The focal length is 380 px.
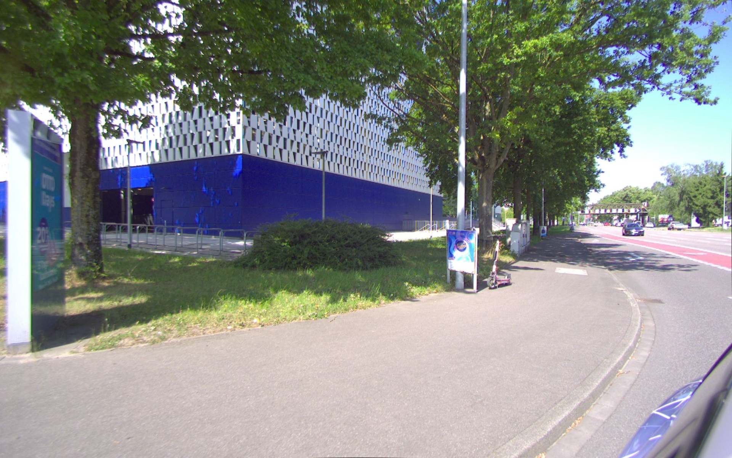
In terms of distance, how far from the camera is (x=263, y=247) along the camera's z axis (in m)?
10.8

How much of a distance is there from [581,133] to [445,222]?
36855 mm

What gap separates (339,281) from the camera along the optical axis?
7734mm

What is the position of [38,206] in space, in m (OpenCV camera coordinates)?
(-3.45, -0.19, 4.05)

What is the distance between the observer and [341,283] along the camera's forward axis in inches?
307

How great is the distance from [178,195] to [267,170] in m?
6.19

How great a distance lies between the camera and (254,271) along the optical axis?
992 centimetres

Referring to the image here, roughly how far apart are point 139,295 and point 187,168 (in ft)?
64.1

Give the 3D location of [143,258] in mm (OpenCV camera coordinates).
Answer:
(-6567, 998, 11415)

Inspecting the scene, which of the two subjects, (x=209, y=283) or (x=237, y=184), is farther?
(x=237, y=184)

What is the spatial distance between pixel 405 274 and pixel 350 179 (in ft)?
79.3

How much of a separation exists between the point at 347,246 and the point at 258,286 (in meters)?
3.88

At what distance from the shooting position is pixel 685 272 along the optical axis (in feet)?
39.3

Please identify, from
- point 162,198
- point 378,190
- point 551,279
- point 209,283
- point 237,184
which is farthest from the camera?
point 378,190

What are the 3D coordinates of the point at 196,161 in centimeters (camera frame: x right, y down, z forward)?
(-1028, -379, 2362)

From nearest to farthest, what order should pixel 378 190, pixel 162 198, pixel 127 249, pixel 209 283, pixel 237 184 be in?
1. pixel 209 283
2. pixel 127 249
3. pixel 237 184
4. pixel 162 198
5. pixel 378 190

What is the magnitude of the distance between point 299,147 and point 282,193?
11.9ft

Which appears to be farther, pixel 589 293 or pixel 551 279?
pixel 551 279

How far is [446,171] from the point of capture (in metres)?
21.9

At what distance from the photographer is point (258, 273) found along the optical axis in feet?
31.2

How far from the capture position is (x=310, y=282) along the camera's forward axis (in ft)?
26.5

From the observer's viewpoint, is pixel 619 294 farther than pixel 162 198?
No

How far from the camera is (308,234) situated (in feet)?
36.2
